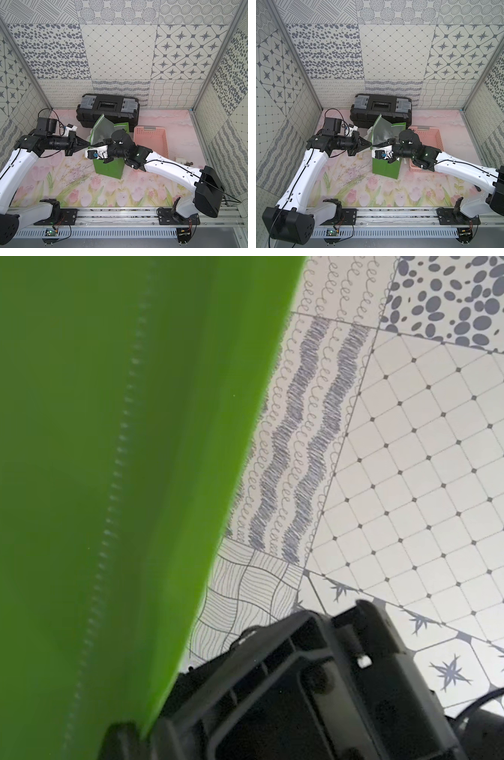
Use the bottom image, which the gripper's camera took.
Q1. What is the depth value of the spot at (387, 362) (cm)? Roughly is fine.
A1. 77 cm

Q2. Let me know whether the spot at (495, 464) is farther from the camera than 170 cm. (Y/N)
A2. N

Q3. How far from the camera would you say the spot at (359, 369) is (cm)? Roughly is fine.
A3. 78 cm

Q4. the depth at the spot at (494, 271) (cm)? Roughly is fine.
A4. 73 cm

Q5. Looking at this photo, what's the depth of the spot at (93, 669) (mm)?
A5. 110 mm

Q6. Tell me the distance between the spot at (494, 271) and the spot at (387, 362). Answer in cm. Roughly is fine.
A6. 16 cm

